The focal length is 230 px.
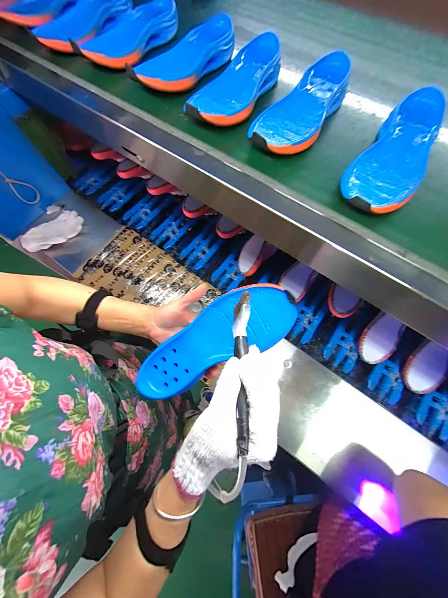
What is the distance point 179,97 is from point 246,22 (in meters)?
0.313

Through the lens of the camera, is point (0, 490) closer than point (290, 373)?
Yes

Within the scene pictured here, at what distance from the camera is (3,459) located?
0.154 meters

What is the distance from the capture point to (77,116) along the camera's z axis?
0.485m

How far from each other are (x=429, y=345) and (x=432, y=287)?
1.450ft

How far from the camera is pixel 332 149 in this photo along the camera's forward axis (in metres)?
0.386

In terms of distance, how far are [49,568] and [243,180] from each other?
18.25 inches

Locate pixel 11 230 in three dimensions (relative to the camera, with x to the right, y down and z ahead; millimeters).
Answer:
(-730, -233, 775)

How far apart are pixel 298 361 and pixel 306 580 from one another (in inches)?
19.37

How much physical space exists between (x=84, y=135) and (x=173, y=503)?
1.093 m

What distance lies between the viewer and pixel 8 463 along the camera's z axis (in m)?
0.155

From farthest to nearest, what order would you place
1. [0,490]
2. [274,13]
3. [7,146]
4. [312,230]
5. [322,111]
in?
[7,146] → [274,13] → [322,111] → [312,230] → [0,490]

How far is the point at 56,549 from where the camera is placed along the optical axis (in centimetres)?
17.0

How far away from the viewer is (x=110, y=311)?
37.9 centimetres

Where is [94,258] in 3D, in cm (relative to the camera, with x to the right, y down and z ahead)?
(-42.6, -13.4, 74.3)

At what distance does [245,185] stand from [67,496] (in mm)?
420

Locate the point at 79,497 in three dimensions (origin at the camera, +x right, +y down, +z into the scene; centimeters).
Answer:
(-12.6, 17.3, 19.7)

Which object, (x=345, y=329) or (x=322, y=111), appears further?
(x=345, y=329)

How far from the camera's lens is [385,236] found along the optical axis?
1.089 feet

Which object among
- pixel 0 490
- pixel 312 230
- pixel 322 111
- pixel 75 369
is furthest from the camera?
pixel 322 111

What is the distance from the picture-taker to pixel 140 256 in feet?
2.458

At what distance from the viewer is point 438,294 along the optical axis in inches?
11.74
